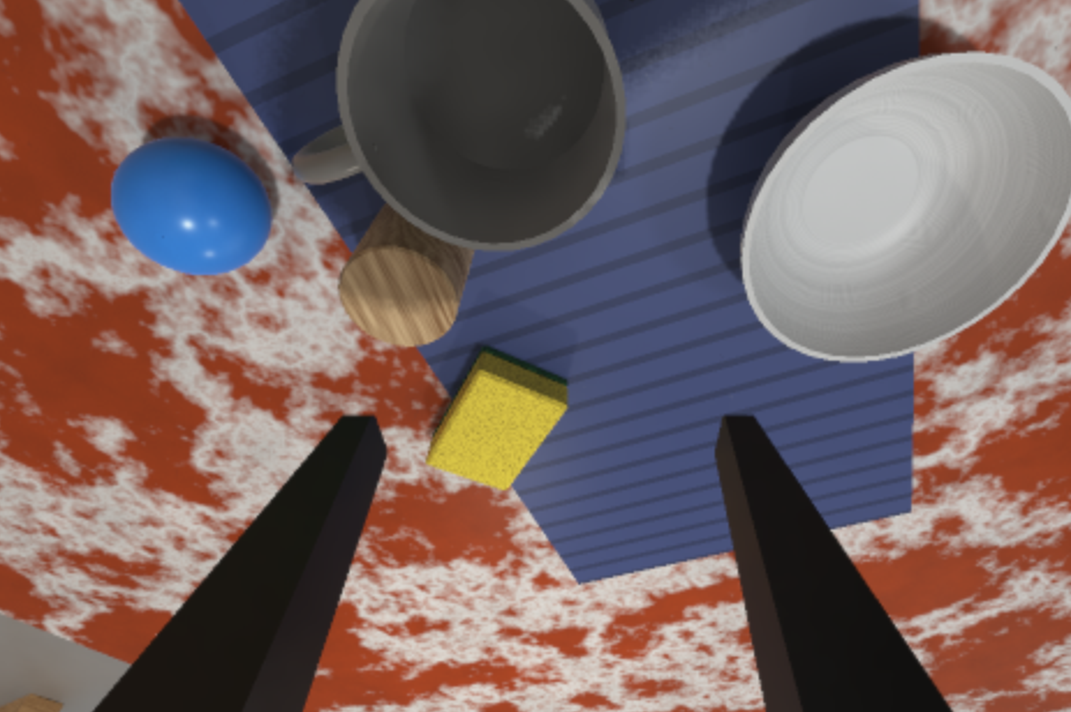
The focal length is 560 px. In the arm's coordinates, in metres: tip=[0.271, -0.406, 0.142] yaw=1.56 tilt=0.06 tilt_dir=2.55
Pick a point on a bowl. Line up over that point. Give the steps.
Bowl: at (910, 204)
Going straight down, the gripper lands at: (558, 183)
Offset right in the image ~ 0.169 m
Offset up in the image ~ -0.010 m
Image right, in the arm's axes = (cos(yaw), sin(yaw)) = (cos(1.56), sin(1.56)) = (0.011, 1.000)
Image up, in the arm's axes = (-sin(yaw), cos(yaw)) = (-1.000, 0.011)
Move = offset right * image right + offset up * image up = 0.169 * (0.011, 1.000) + (-0.010) * (-1.000, 0.011) = (0.012, 0.169) m
Target = tip + move = (0.271, -0.406) + (0.012, 0.169) = (0.283, -0.237) m
Distance to move = sqrt(0.012**2 + 0.169**2) = 0.169 m
Lined up before moving (within 0.02 m)? 0.169 >= 0.02, so no
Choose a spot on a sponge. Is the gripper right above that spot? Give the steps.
Sponge: at (498, 419)
Going straight down, the gripper lands at: (558, 183)
Offset right in the image ~ -0.040 m
Offset up in the image ~ -0.127 m
Image right, in the arm's axes = (cos(yaw), sin(yaw)) = (cos(1.56), sin(1.56)) = (0.011, 1.000)
Image up, in the arm's axes = (-sin(yaw), cos(yaw)) = (-1.000, 0.011)
Move = offset right * image right + offset up * image up = -0.040 * (0.011, 1.000) + (-0.127) * (-1.000, 0.011) = (0.127, -0.041) m
Target = tip + move = (0.271, -0.406) + (0.127, -0.041) = (0.398, -0.447) m
Distance to move = sqrt(0.127**2 + (-0.041)**2) = 0.133 m
Lined up (within 0.02 m)? 0.133 >= 0.02, so no
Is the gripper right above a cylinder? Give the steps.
Cylinder: at (403, 283)
Going straight down, the gripper lands at: (558, 183)
Offset right in the image ~ -0.063 m
Offset up in the image ~ -0.018 m
Image right, in the arm's axes = (cos(yaw), sin(yaw)) = (cos(1.56), sin(1.56)) = (0.011, 1.000)
Image up, in the arm's axes = (-sin(yaw), cos(yaw)) = (-1.000, 0.011)
Move = offset right * image right + offset up * image up = -0.063 * (0.011, 1.000) + (-0.018) * (-1.000, 0.011) = (0.017, -0.063) m
Target = tip + move = (0.271, -0.406) + (0.017, -0.063) = (0.288, -0.469) m
Distance to move = sqrt(0.017**2 + (-0.063)**2) = 0.065 m
Lined up (within 0.02 m)? 0.065 >= 0.02, so no
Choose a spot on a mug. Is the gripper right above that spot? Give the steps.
Mug: at (477, 95)
Going straight down, the gripper lands at: (558, 183)
Offset right in the image ~ -0.033 m
Offset up in the image ~ 0.040 m
Image right, in the arm's axes = (cos(yaw), sin(yaw)) = (cos(1.56), sin(1.56)) = (0.011, 1.000)
Image up, in the arm's axes = (-sin(yaw), cos(yaw)) = (-1.000, 0.011)
Move = offset right * image right + offset up * image up = -0.033 * (0.011, 1.000) + 0.040 * (-1.000, 0.011) = (-0.040, -0.033) m
Target = tip + move = (0.271, -0.406) + (-0.040, -0.033) = (0.231, -0.439) m
Distance to move = sqrt((-0.040)**2 + (-0.033)**2) = 0.052 m
Lined up (within 0.02 m)? 0.052 >= 0.02, so no
